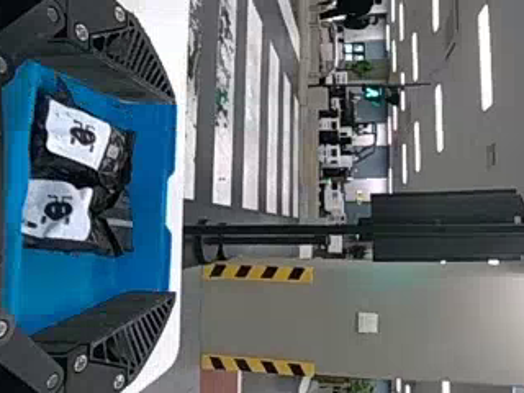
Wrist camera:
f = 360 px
camera to the label near 77,133 distance pls
(in metres) Depth: 0.354m.
Do you know how wide the label near 77,133 is (metres)? That'd be about 0.063m.
